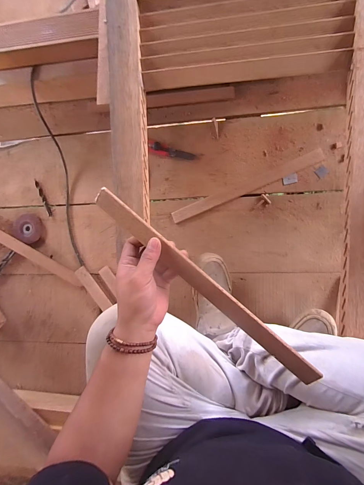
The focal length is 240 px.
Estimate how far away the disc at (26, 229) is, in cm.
68.3
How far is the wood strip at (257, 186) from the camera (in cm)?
60.3
